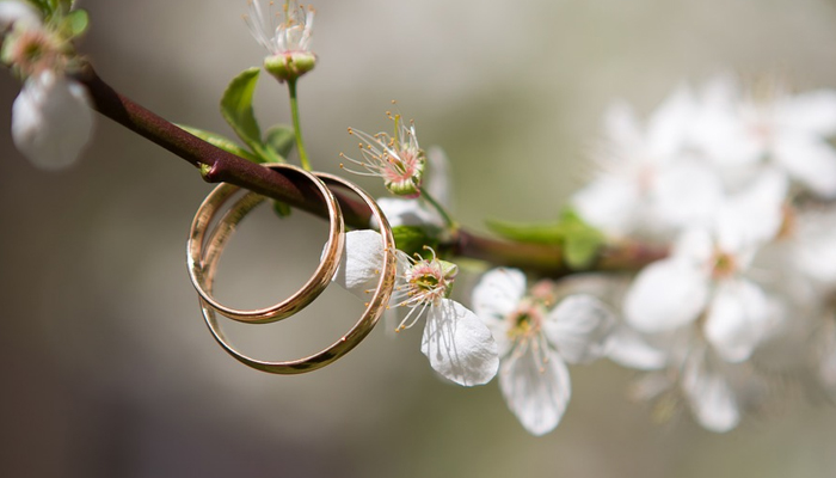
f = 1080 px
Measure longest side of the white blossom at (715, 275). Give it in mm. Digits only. 26
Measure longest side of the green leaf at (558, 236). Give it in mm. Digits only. 16
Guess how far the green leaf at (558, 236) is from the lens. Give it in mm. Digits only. 143
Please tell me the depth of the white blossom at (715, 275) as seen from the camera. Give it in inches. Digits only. 5.6
